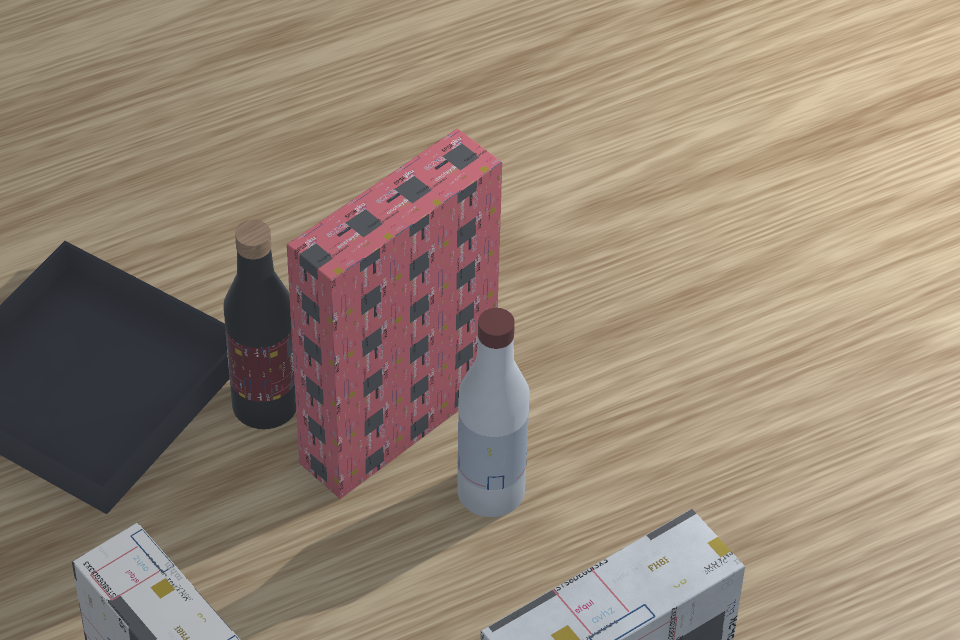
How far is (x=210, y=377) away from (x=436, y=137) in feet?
1.274

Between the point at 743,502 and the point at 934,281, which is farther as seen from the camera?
the point at 934,281

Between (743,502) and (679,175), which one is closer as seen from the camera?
(743,502)

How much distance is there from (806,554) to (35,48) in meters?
0.961

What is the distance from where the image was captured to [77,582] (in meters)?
2.106

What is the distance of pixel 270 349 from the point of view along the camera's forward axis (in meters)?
2.341

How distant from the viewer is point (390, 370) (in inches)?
90.77

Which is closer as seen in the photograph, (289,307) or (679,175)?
(289,307)

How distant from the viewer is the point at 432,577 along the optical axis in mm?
2323

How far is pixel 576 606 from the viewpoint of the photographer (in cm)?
210.1

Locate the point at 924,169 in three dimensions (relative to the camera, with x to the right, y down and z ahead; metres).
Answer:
(0.436, -0.148, 2.645)

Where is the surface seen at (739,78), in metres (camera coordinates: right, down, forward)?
(0.262, -0.244, 2.723)

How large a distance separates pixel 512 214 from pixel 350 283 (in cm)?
45.1

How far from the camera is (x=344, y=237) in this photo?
2.180 meters

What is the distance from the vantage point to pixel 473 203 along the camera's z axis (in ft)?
7.358

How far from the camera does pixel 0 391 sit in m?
2.444

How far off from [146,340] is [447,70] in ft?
1.489
